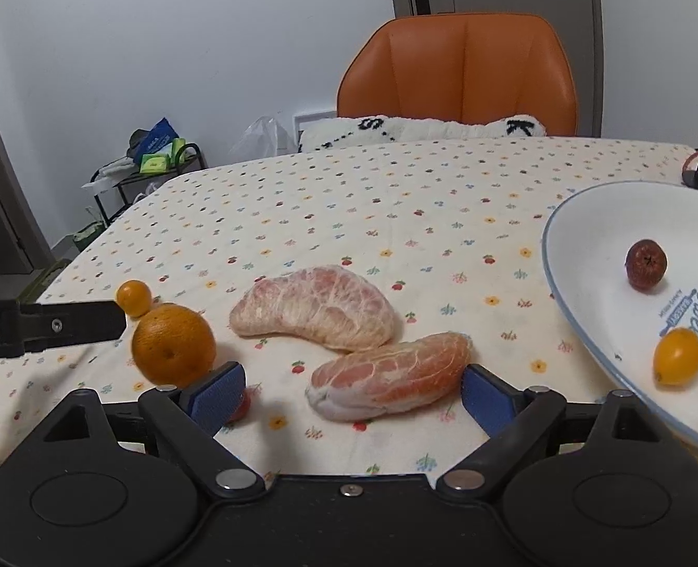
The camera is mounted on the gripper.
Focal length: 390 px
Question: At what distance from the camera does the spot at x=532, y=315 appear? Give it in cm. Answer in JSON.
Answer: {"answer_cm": 19}

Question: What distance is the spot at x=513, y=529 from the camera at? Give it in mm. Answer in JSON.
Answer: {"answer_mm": 43}

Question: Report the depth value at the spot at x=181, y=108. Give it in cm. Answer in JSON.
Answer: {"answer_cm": 164}

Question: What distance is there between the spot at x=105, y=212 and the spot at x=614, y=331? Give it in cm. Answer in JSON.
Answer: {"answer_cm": 233}

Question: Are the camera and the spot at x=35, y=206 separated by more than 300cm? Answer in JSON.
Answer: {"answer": false}

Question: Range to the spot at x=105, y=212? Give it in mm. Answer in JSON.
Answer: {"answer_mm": 1874}

